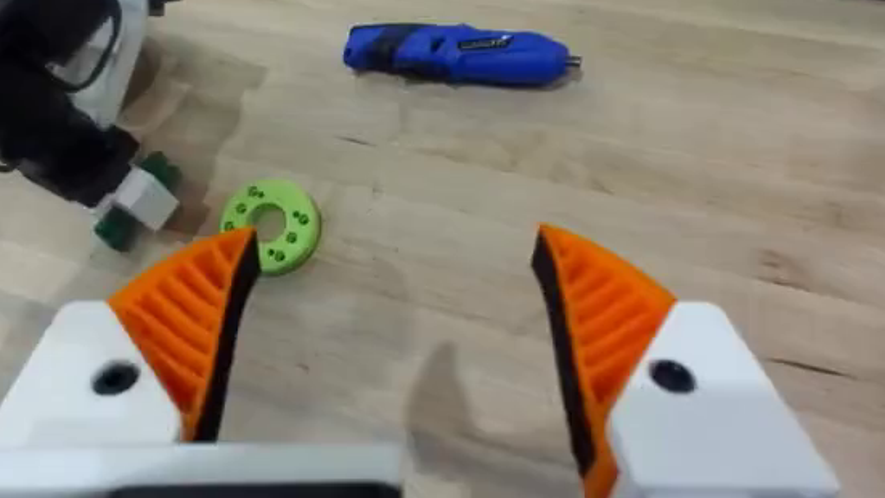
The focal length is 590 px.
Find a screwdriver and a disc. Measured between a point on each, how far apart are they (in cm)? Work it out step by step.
Screwdriver: pixel (456, 52), depth ≈ 52.9 cm
Disc: pixel (273, 225), depth ≈ 54.7 cm
Offset across the image ≈ 23.0 cm
Depth offset = 54.7 - 52.9 = 1.8 cm
Straight-line distance = √(offset across the image² + depth offset²) = √(23.0² + 1.8²) = 23.1 cm
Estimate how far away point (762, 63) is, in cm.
52.4
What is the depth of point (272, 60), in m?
0.610
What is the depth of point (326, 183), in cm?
55.6
